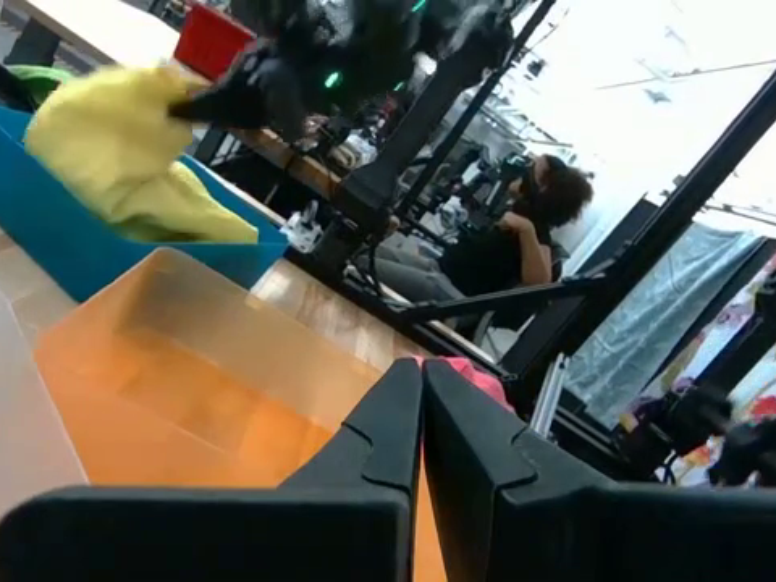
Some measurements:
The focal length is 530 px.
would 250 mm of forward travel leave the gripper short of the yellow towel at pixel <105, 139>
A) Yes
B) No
A
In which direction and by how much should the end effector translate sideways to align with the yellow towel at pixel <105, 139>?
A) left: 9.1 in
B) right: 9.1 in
A
